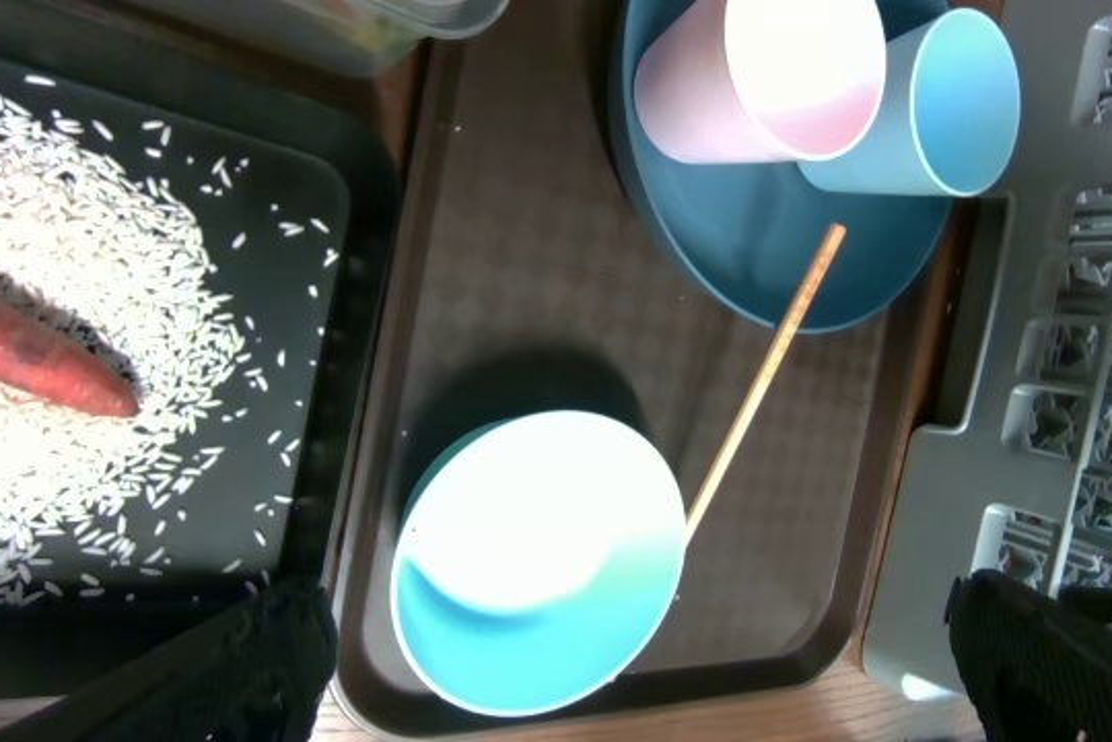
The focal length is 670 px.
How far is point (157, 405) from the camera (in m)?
0.222
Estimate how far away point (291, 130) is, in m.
0.228
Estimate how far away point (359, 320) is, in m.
0.242
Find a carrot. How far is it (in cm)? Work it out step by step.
Pixel: (29, 357)
Edge pixels: (34, 395), (64, 336)
Size in pixels = √((64 - 34)² + (395 - 336)²) = 66 px
Physical size ≈ 1.9 cm
Depth = focal length × physical size / size in pixels = 670 × 1.9 / 66 = 19.3 cm
